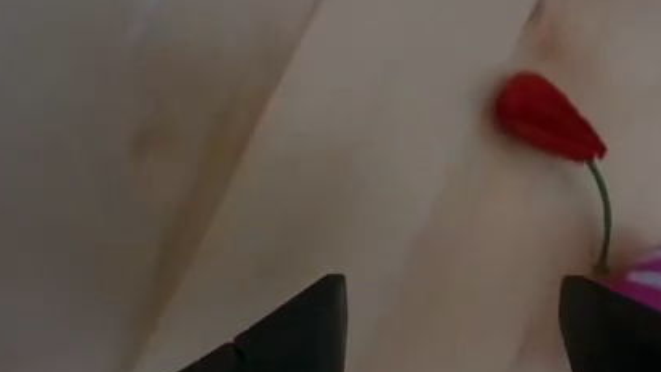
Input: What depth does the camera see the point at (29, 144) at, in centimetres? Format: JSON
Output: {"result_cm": 10.5}
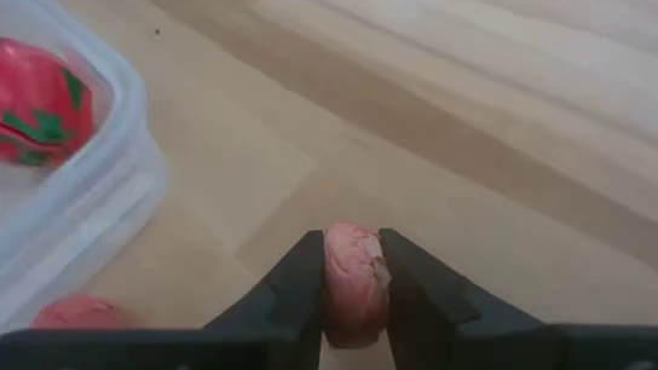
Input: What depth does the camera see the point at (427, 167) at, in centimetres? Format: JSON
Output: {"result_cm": 14.2}
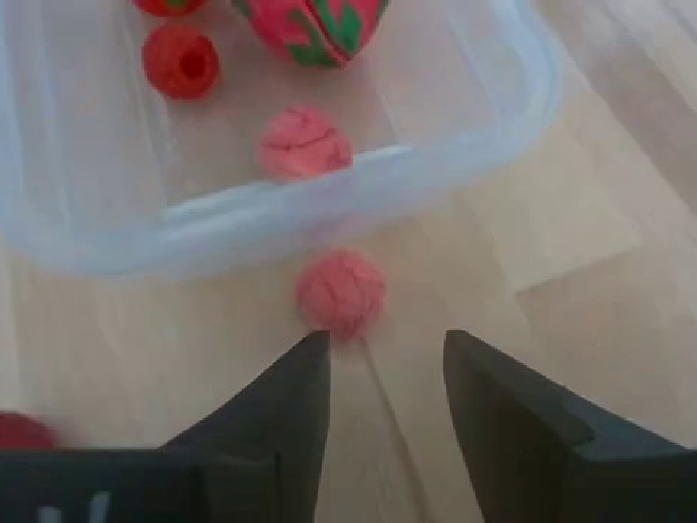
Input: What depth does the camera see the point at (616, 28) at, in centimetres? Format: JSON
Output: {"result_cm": 18.1}
